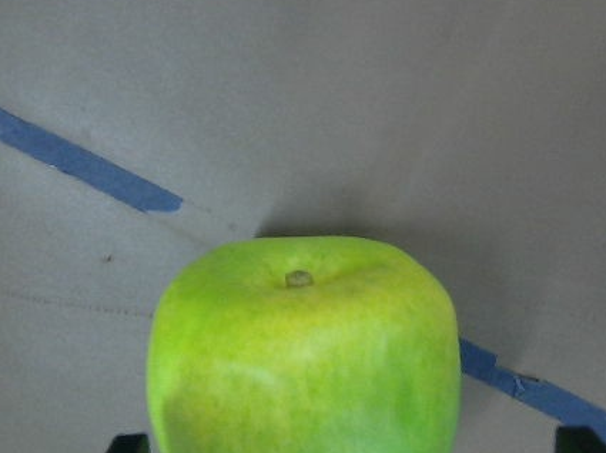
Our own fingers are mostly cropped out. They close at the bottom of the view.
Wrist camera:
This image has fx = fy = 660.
Prompt: Which way must you shift to be aligned with the green apple near [304, 376]: left or right?
Response: Left, as far as I can tell.

